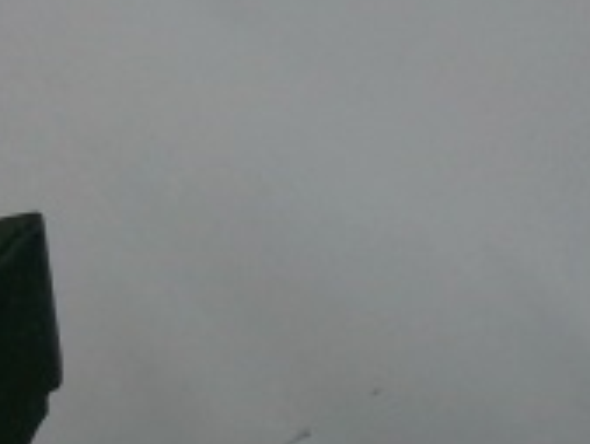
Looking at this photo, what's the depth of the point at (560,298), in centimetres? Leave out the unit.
17.9
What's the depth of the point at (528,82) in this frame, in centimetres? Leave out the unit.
22.8
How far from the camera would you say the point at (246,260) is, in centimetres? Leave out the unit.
18.0
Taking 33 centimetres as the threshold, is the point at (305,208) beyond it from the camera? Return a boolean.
false
